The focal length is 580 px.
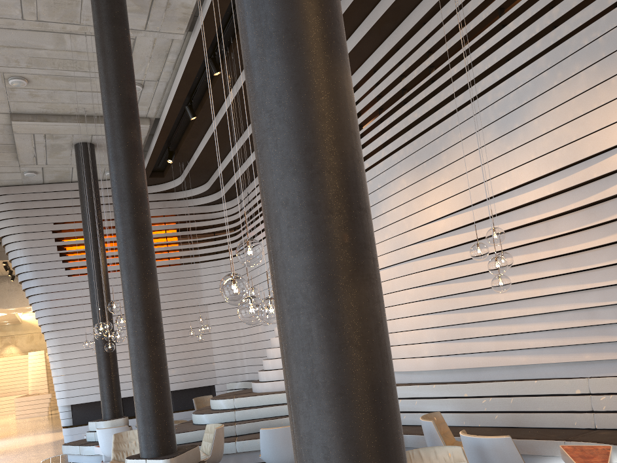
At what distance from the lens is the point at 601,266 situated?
17.5 feet

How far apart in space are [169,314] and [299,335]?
1266 cm

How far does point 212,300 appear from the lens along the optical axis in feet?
46.0

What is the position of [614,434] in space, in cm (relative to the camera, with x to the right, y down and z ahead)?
(297, 196, 547)

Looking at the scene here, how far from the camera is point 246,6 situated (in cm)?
206

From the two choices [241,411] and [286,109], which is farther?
[241,411]

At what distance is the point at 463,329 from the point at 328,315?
214 inches

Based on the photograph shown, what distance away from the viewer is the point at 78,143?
1128cm

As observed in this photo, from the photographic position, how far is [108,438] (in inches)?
329

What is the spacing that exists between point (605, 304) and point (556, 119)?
5.90 ft

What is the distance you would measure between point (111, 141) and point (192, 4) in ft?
7.96

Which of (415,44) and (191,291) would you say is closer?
(415,44)

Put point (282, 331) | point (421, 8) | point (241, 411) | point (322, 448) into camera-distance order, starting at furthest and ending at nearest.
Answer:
1. point (241, 411)
2. point (421, 8)
3. point (282, 331)
4. point (322, 448)

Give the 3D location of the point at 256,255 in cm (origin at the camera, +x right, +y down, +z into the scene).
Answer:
(-31, 14, 337)

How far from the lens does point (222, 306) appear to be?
46.0 ft

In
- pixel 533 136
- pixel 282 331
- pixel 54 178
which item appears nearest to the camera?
pixel 282 331

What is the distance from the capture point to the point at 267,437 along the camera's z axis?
6200 mm

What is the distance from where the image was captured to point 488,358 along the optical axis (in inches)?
261

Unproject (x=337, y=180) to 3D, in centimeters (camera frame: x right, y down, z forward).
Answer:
(9, -16, 189)

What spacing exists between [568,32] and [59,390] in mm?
12755

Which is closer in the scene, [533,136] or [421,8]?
[533,136]

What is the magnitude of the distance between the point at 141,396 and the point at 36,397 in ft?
69.5

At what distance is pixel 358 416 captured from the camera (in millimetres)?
1739
